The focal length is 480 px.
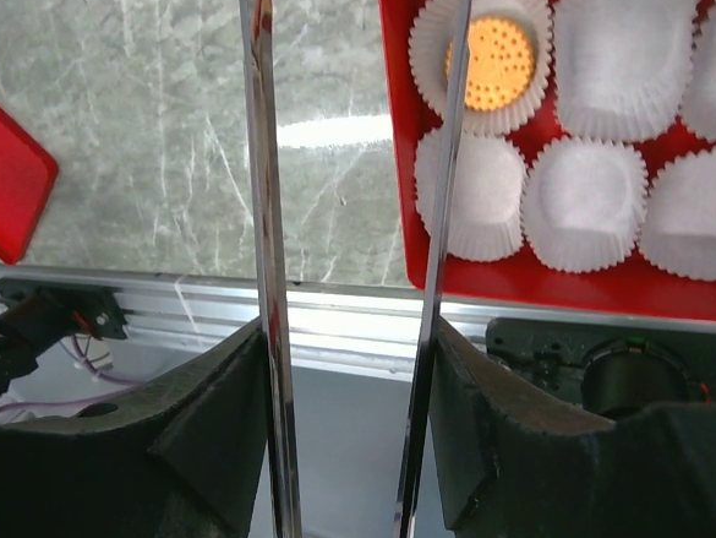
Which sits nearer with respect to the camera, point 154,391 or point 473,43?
point 154,391

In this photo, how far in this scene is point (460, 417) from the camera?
86 mm

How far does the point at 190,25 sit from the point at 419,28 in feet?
0.566

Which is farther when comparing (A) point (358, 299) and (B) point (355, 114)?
(A) point (358, 299)

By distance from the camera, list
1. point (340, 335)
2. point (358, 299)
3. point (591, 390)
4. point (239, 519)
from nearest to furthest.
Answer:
1. point (239, 519)
2. point (591, 390)
3. point (358, 299)
4. point (340, 335)

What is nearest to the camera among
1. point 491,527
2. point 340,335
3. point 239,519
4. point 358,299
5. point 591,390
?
point 491,527

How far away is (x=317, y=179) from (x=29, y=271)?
1.409ft

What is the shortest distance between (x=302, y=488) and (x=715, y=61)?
58.0cm

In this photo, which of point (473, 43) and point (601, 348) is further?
point (601, 348)

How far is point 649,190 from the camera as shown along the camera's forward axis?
250mm

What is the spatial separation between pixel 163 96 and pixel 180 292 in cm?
19.8

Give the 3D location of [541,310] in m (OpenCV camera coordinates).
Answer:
(0.132, 0.030, 0.344)

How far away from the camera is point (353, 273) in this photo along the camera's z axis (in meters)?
0.390

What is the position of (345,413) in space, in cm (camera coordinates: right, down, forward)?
(-1.2, 14.6, 48.8)

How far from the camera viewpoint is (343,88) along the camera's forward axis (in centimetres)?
31.1

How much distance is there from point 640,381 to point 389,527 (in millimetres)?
397

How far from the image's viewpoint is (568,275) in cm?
29.0

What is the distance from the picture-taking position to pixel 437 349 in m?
0.115

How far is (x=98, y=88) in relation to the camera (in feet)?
1.274

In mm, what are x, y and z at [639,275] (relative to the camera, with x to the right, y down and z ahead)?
(166, 4, 278)

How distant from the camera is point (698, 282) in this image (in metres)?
0.267

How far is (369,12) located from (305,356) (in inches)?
11.89

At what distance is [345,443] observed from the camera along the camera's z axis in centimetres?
51.7
